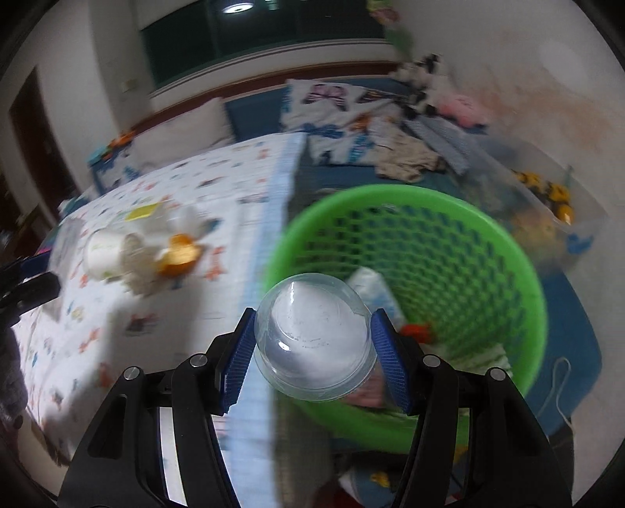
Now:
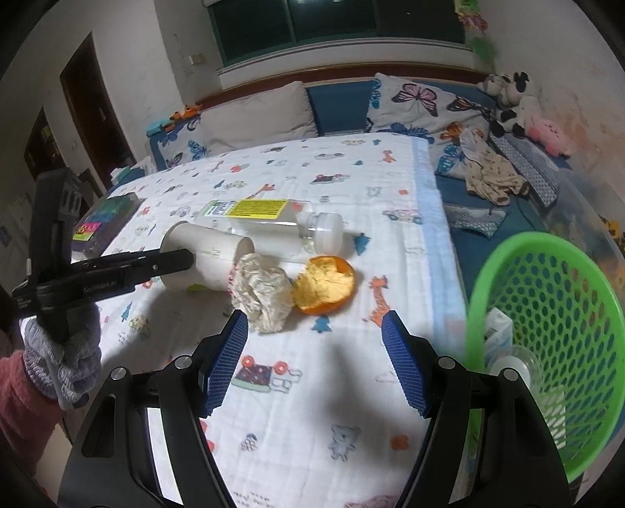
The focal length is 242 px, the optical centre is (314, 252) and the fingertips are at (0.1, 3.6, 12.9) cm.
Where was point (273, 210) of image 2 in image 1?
[151, 210]
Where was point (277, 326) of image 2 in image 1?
[147, 289]
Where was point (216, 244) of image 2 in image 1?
[114, 240]
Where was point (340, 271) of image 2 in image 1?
[185, 244]
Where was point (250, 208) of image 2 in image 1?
[139, 212]
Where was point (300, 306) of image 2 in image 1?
[159, 272]
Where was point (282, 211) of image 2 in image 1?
[156, 210]
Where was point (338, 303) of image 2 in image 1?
[180, 267]
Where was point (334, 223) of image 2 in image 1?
[185, 211]
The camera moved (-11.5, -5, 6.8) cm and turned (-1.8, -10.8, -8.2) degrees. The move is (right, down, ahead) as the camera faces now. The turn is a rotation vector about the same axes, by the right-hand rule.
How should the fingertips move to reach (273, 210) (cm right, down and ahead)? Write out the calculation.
Same point in image 1: (151, 210)
Lens distortion: too large to triangulate
Depth by eye: about 22.5 cm
Right of the camera = (x - centre x) * depth / focal length = (273 - 314) * 22.5 / 242 = -3.8 cm
Down from the camera = (y - centre y) * depth / focal length = (210 - 252) * 22.5 / 242 = -3.9 cm
From the fingertips = (right, down, depth) - fingertips = (-3.8, -3.9, 22.5) - (0.1, 3.6, 12.9) = (-3.9, -7.5, 9.6) cm
Would closing now pinch that exact spot? no
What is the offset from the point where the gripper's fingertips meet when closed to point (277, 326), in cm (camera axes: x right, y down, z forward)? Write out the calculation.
Same point in image 1: (147, 289)
Lens distortion: too large to triangulate
Depth by eye: about 18.5 cm
Right of the camera: about -3.0 cm
Down from the camera: about 6.0 cm
From the fingertips = (right, down, depth) - fingertips = (-3.0, 6.0, 18.5) - (0.1, 3.6, 12.9) = (-3.1, 2.4, 5.6) cm
Would closing now pinch that exact spot? no
